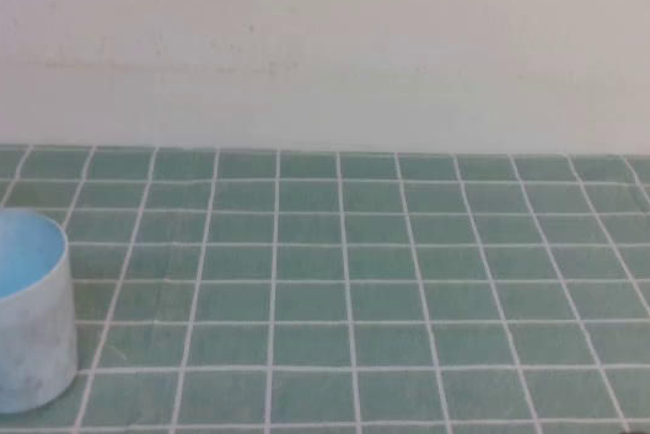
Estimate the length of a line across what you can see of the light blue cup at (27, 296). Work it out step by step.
Real size ≈ 9.9 cm
Edge pixels: (27, 210), (27, 410)
Size in pixels = 410 − 210 = 200 px
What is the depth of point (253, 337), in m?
0.427
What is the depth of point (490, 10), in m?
0.526
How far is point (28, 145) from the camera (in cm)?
55.6
